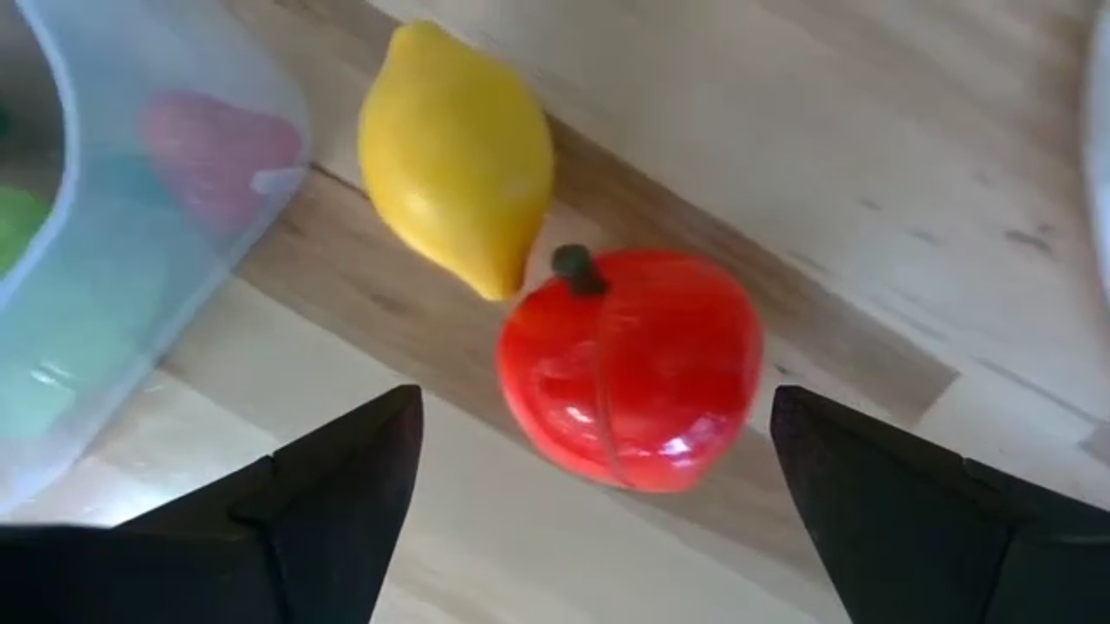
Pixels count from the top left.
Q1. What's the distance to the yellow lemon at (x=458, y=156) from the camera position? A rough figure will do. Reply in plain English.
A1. From the viewpoint of this photo, the yellow lemon at (x=458, y=156) is 11 cm away.

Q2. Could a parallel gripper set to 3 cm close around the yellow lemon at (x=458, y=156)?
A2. no

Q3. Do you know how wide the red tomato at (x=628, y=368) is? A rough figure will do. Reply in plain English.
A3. A gripper closing on the red tomato at (x=628, y=368) needs an opening of about 6 cm.

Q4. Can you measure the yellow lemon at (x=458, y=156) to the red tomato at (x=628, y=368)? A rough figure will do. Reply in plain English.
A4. The direct distance between the yellow lemon at (x=458, y=156) and the red tomato at (x=628, y=368) works out to 5 cm.

